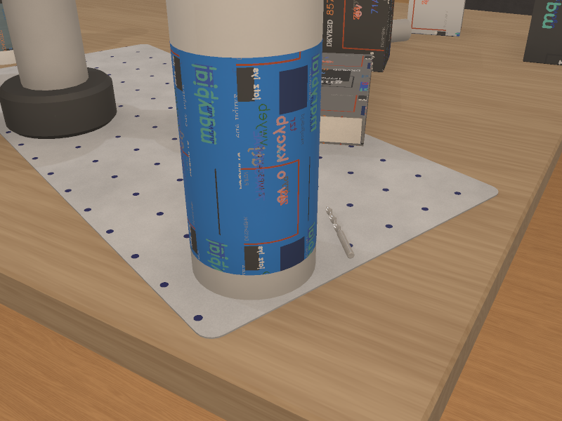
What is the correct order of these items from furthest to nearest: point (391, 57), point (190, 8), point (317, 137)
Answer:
point (391, 57) > point (317, 137) > point (190, 8)

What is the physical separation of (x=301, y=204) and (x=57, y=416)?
3.956 feet

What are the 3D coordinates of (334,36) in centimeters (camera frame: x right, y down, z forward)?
(5.6, -18.4, 60.9)

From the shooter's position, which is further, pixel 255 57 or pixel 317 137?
pixel 317 137

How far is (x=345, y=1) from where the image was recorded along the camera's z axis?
58.9 cm

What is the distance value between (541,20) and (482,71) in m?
0.088

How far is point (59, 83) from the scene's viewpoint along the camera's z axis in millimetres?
454

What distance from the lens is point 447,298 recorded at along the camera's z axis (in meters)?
0.284

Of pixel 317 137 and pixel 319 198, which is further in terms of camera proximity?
pixel 319 198

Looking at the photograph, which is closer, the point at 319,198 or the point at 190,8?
the point at 190,8

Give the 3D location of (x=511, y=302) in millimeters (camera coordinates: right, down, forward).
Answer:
(638, 255, 1598)

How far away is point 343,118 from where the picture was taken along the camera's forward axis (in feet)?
1.434

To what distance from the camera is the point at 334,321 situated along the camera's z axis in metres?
0.270

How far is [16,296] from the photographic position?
1.018 feet

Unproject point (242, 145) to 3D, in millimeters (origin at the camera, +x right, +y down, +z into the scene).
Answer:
(-16, -27, 241)

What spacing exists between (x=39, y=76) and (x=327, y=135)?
0.749ft

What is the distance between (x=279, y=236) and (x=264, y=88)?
7.1 cm

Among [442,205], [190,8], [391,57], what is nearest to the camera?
[190,8]

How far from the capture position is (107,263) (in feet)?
1.022

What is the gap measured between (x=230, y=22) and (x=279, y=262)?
0.113 m

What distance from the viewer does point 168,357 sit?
0.257 metres

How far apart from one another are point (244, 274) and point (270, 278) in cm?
1.3

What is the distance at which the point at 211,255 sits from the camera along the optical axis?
27.6 centimetres
